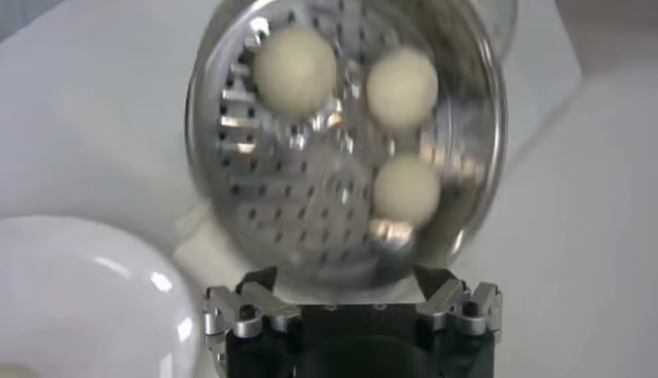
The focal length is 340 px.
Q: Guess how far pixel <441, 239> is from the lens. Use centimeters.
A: The depth is 35.0 cm.
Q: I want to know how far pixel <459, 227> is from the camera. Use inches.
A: 13.7 in, roughly.
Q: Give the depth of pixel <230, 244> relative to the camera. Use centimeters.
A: Roughly 26.1 cm.
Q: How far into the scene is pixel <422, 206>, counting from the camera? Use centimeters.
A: Close to 35.0 cm.
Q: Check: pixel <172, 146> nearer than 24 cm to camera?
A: no
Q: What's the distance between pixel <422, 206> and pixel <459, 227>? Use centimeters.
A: The distance is about 4.4 cm.
